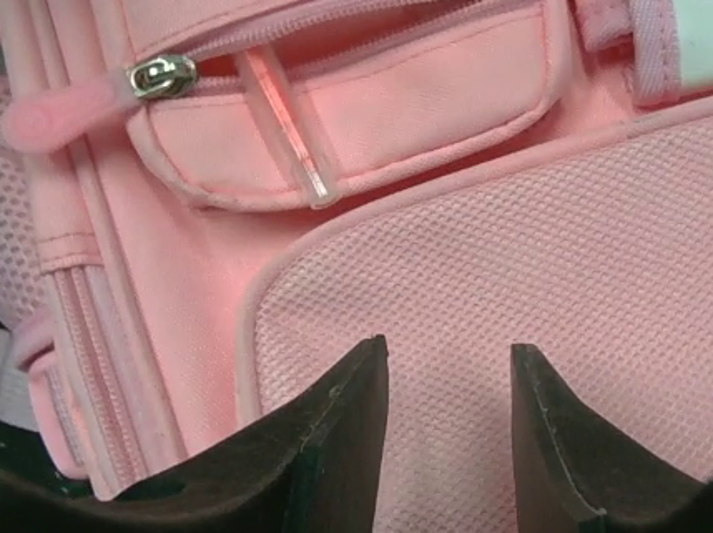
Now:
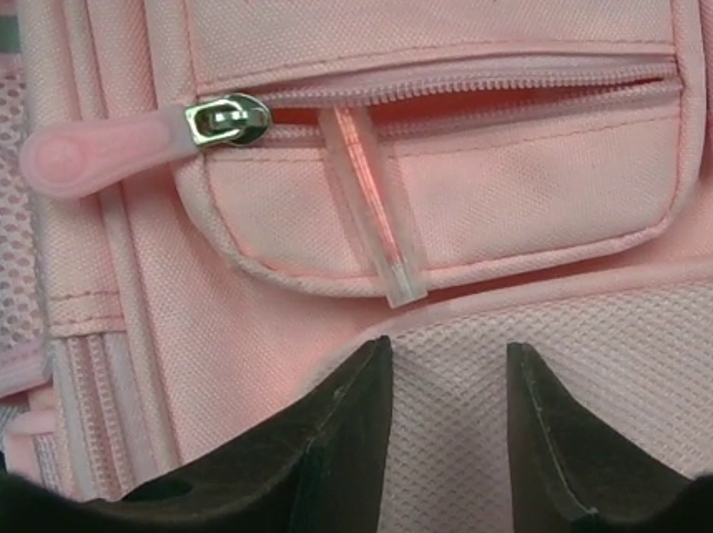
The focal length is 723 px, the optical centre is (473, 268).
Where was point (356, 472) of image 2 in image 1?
on the gripper
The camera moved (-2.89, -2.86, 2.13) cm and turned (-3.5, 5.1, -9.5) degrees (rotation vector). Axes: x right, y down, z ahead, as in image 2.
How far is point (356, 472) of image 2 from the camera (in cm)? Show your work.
Same point in image 1: it moves with the camera, so can't triangulate
Depth by eye ~ 10.3 cm
